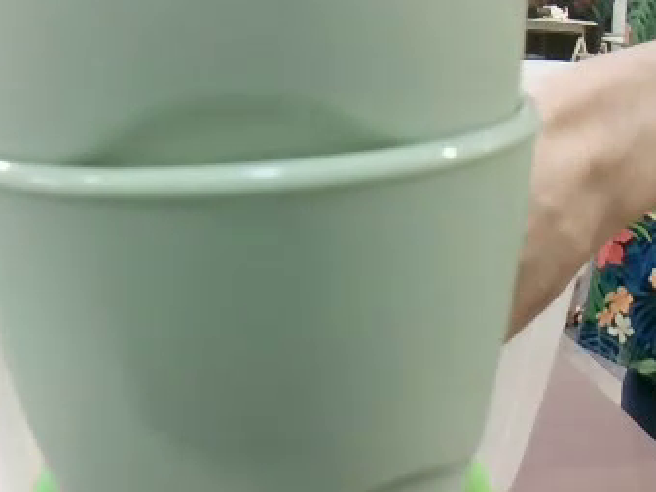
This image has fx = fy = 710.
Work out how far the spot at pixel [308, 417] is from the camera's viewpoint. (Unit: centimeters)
Approximately 6.9 centimeters
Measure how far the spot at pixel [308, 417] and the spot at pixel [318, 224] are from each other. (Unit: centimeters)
Approximately 2.2 centimeters
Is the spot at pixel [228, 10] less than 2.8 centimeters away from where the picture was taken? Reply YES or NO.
NO
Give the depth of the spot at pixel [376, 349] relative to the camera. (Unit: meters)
Approximately 0.067 meters
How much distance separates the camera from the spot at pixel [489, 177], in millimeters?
Approximately 66 millimeters
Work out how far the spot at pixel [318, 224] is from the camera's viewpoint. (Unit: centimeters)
Approximately 5.9 centimeters
